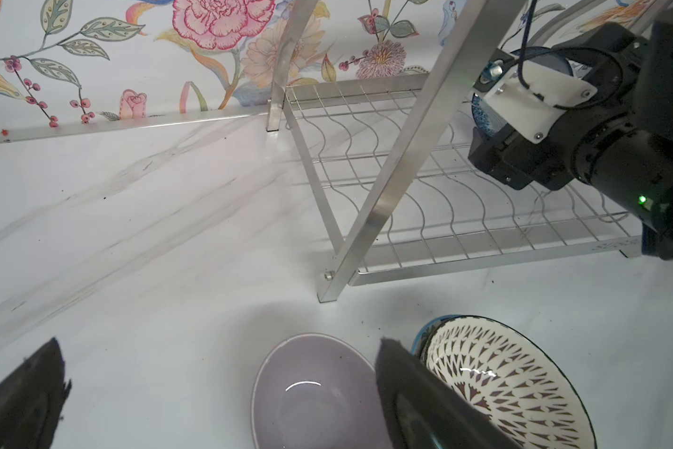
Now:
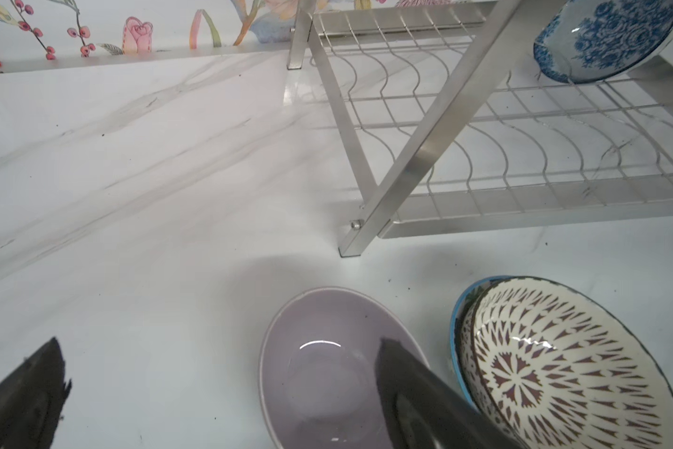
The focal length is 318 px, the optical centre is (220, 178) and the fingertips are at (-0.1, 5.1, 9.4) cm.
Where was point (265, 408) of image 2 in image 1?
[257, 445]
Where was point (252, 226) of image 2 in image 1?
[241, 277]
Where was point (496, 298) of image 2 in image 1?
[446, 335]
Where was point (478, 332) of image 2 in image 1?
[435, 366]
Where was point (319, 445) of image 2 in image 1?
out of view
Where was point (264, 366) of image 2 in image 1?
[256, 407]
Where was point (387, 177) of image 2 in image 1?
[353, 227]
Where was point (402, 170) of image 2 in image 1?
[365, 222]
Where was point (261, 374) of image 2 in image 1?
[253, 414]
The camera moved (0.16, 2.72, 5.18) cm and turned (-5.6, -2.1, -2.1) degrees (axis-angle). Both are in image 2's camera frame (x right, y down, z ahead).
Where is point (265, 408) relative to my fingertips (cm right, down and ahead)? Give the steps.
Same point in image 1: (257, 445)
Lens distortion: small, but non-square pixels can throw off triangulation
Depth by eye ≈ 20.1 cm
Right of the camera ≈ 2.8 cm
Down from the camera ≈ 13.6 cm
Offset = (right, down, depth) − fingertips = (2.8, 13.6, 20.1) − (-0.1, 5.1, 9.4) = (2.9, 8.5, 10.7) cm
Between the fingers? no
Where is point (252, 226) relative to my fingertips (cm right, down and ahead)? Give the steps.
Same point in image 1: (241, 277)
Lens distortion: small, but non-square pixels can throw off triangulation
Depth by eye ≈ 33.6 cm
Right of the camera ≈ 3.3 cm
Down from the camera ≈ 4.7 cm
Offset = (right, down, depth) − fingertips = (3.3, 4.7, 33.6) − (-0.1, 5.1, 9.4) = (3.4, -0.4, 24.2) cm
Between the fingers? no
